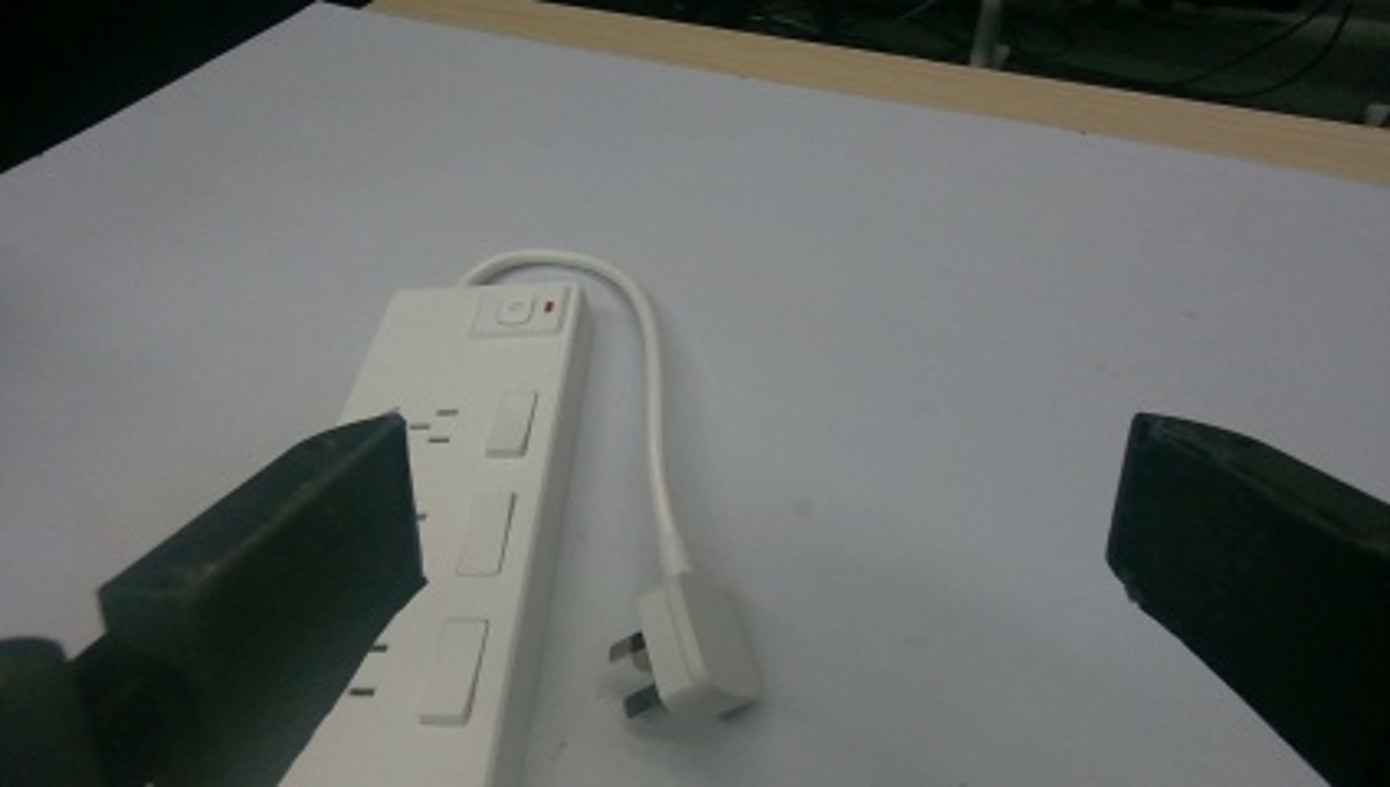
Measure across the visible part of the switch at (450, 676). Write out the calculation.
Real size ≈ 2.8 cm
Opposite edges: (441, 723), (461, 620)
Size in the image = √((461 − 441)² + (723 − 620)²) = 105 px
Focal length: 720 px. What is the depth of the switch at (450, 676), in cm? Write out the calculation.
Distance = focal length × real size ÷ size in the image = 720 × 2.8 ÷ 105 = 19.2 cm
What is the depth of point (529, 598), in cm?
22.2
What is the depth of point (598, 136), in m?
0.424
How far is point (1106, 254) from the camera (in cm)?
32.5
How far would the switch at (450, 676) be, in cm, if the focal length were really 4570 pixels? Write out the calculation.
Distance = focal length × real size ÷ size in the image = 4570 × 2.8 ÷ 105 = 121.9 cm
